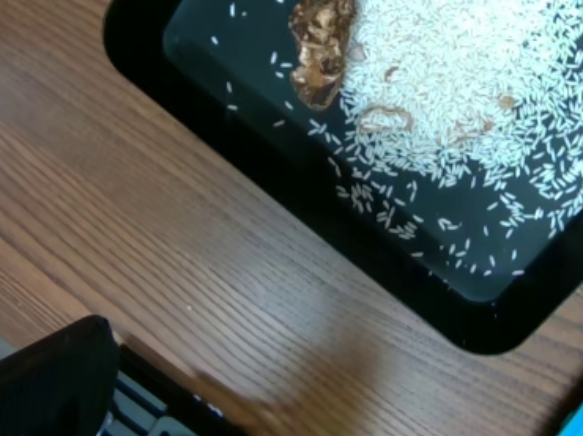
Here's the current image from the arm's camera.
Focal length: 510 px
Question: Move the end effector until it points at the brown food scrap @ (323, 13) — how far in each direction, sideways and vertical?
Answer: 1.9 centimeters left, 2.8 centimeters up

Question: Sideways move to line up with the black tray @ (484, 310), please.
Answer: 6.9 centimeters right

Question: How far must the jaws travel forward to reach the level of the brown food scrap @ (323, 13)?
Answer: roughly 18.9 centimeters

